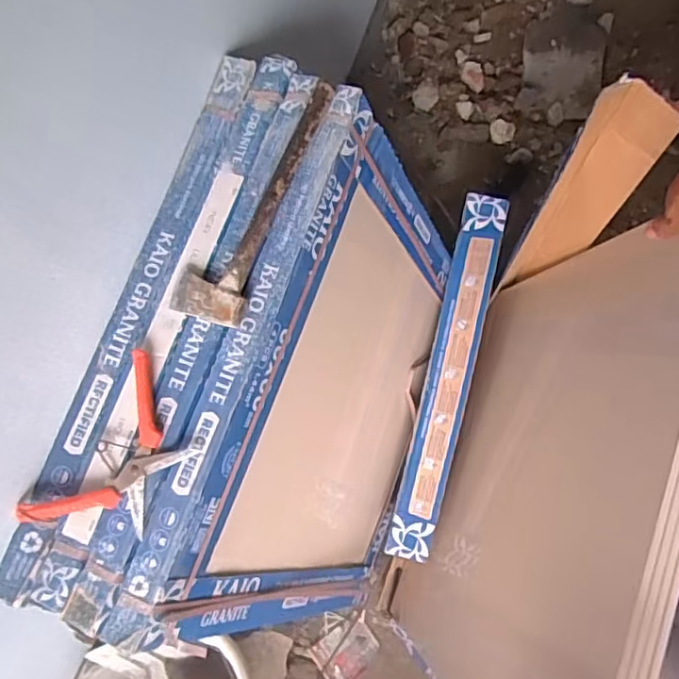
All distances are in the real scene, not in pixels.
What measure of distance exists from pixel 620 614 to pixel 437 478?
0.313 metres

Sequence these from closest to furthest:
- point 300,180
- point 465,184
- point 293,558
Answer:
1. point 300,180
2. point 293,558
3. point 465,184

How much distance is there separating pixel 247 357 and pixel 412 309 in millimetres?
513

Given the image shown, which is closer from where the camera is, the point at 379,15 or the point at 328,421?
the point at 328,421

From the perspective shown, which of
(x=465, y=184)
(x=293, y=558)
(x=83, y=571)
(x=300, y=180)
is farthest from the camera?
(x=465, y=184)

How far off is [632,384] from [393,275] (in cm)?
41.0

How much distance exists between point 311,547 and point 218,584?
0.352m

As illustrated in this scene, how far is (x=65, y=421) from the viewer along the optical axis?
594mm

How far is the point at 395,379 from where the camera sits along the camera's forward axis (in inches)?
41.96

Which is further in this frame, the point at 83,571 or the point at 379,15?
the point at 379,15

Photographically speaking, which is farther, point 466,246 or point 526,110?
point 526,110

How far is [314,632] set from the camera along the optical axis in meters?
1.061

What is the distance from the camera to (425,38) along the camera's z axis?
126.3 centimetres

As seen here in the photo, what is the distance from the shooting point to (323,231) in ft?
2.123

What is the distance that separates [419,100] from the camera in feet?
4.052

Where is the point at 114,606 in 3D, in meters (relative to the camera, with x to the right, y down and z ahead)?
(-0.210, 0.250, 0.554)

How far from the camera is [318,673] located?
1.035 meters

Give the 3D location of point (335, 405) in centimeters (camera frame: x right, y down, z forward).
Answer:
(-0.8, 11.4, 104.2)

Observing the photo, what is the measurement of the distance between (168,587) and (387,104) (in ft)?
3.362

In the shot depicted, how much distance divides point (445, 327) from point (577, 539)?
1.242 feet

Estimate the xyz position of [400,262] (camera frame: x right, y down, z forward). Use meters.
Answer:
(0.104, -0.132, 1.027)

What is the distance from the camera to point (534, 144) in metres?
1.212

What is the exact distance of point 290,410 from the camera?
40.14 inches
